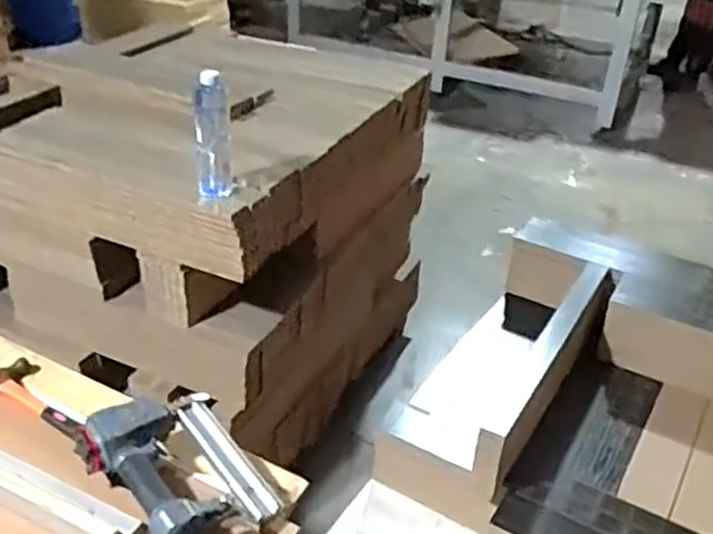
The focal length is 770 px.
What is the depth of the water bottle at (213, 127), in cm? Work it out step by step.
Opposite edges: (209, 68), (216, 200)
Actual size ~ 24.6 cm
Size in the image = sqrt((216 - 209)**2 + (200 - 68)**2) = 132 px
Distance = focal length * actual size / size in the image = 770 * 24.6 / 132 = 143.5 cm
